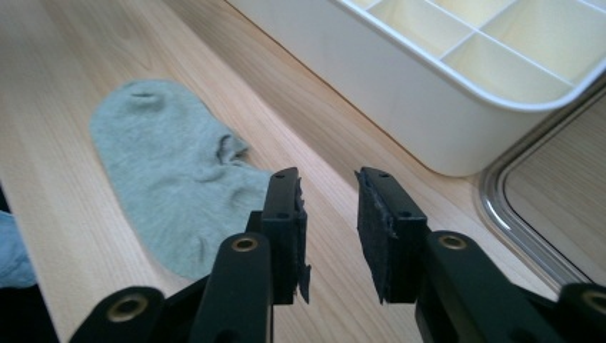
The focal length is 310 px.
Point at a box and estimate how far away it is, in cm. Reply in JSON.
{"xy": [410, 63], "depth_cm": 14.3}
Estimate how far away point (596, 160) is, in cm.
18.9
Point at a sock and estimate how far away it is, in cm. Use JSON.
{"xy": [190, 190], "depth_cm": 19.7}
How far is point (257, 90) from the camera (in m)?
0.231
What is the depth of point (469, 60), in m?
0.191
